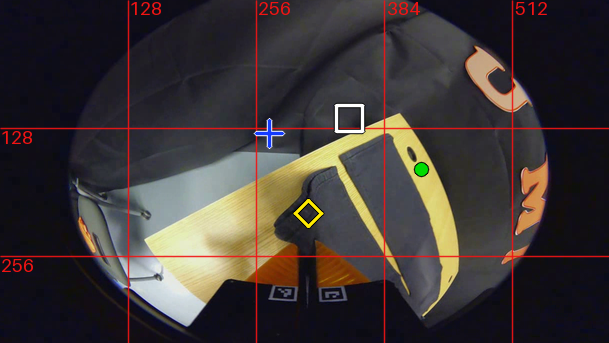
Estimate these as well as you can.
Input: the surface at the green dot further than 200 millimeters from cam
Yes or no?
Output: yes
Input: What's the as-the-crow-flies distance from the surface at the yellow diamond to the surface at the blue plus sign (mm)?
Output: about 707 millimeters
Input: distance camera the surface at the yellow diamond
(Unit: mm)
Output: about 198 millimeters
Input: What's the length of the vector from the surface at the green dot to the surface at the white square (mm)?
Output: about 420 millimeters
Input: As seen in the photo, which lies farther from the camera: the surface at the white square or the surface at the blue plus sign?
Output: the surface at the blue plus sign
